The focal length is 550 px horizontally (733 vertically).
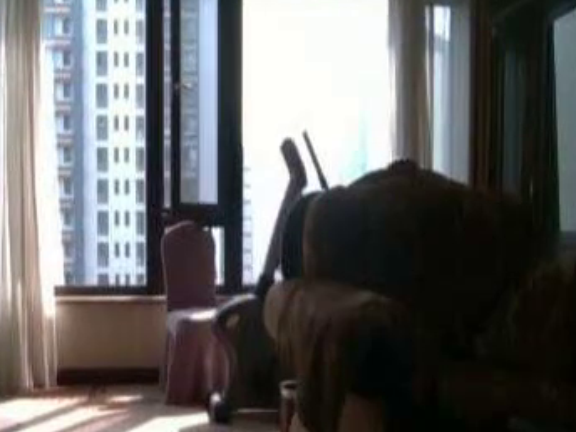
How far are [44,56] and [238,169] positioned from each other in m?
1.55

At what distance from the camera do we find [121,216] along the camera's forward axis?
4009mm

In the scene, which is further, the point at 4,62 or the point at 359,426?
the point at 4,62

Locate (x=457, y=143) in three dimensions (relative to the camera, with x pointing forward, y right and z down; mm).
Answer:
(4432, 1252, -394)

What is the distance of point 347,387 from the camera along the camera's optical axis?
149.9cm

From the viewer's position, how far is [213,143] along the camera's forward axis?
415.7cm

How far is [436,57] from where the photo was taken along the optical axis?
14.826 feet

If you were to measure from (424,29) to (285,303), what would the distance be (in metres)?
2.94

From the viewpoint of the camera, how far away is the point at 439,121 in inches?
176.23

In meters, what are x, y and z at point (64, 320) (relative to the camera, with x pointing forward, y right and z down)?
(3.679, -1.592, 0.552)

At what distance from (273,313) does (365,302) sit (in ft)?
2.24

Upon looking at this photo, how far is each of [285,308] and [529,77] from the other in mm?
2838

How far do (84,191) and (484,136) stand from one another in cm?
296.6

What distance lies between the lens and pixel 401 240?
87.87 inches

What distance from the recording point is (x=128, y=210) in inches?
158.44

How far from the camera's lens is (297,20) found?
173.57 inches

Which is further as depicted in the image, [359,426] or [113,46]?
[113,46]

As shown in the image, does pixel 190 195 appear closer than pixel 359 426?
No

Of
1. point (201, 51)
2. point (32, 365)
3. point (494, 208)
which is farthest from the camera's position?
point (201, 51)

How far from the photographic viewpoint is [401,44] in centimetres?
442.2

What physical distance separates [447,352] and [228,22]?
108.90 inches

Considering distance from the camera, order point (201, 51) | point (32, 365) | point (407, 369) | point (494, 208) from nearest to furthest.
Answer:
point (407, 369), point (494, 208), point (32, 365), point (201, 51)

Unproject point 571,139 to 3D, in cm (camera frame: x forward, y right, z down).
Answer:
(381.0, 175.9, -34.1)
